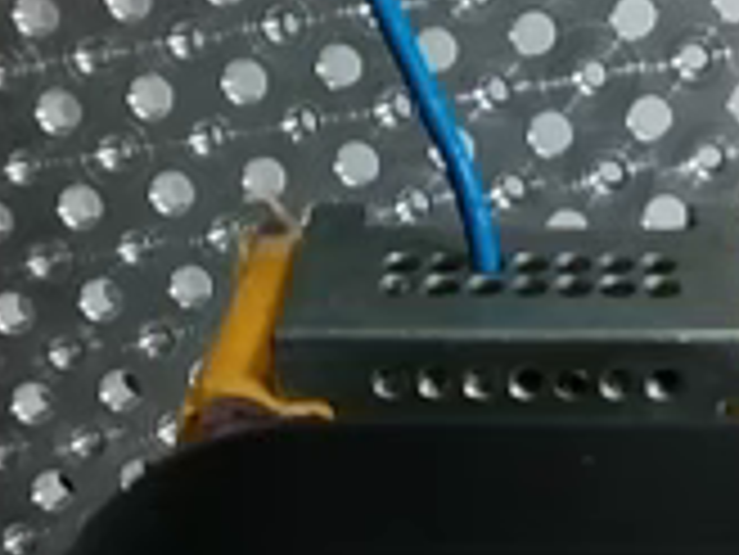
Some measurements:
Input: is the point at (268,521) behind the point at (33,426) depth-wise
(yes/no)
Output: No
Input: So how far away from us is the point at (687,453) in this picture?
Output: 8.3 cm
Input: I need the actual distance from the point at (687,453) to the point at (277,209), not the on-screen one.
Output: 20.5 cm
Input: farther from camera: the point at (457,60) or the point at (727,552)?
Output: The point at (457,60)
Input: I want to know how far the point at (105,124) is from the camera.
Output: 28.8 cm
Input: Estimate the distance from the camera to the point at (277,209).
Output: 28.3 cm
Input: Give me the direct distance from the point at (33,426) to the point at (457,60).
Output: 12.4 cm
